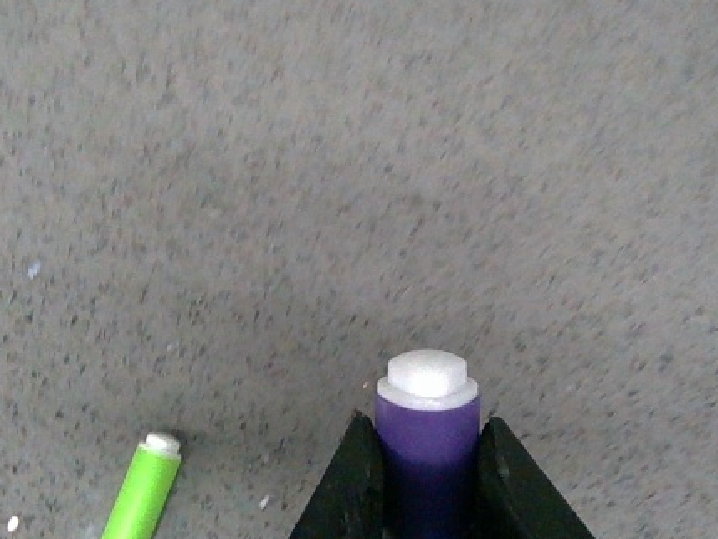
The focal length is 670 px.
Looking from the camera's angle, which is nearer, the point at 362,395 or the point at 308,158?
the point at 362,395

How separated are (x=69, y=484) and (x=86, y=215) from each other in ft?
0.324

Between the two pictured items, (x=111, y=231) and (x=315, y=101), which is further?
(x=315, y=101)

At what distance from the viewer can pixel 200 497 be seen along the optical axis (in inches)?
9.04

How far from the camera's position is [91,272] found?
0.815ft

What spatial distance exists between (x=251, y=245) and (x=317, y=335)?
0.142 ft

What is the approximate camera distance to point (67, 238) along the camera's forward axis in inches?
9.89

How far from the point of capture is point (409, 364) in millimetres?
93

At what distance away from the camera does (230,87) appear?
0.277 metres

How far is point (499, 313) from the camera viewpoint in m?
0.262

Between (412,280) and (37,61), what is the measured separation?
0.175m

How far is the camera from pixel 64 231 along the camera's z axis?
0.252 meters

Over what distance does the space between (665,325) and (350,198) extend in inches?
5.40

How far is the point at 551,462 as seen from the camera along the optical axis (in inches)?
9.74

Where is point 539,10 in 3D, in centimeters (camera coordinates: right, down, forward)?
(8.3, -11.8, 30.7)

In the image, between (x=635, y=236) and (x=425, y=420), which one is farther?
(x=635, y=236)

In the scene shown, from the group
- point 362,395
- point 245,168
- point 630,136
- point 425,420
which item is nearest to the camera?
point 425,420

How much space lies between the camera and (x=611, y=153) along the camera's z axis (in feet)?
0.948

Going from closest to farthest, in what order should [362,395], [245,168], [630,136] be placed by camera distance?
[362,395] < [245,168] < [630,136]

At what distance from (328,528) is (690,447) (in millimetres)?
228

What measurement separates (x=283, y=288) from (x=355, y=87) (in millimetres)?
93

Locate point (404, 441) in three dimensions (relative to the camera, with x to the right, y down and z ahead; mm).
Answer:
(6, 23, 88)

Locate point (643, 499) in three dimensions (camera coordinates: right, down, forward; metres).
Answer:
(0.107, 0.087, 0.246)
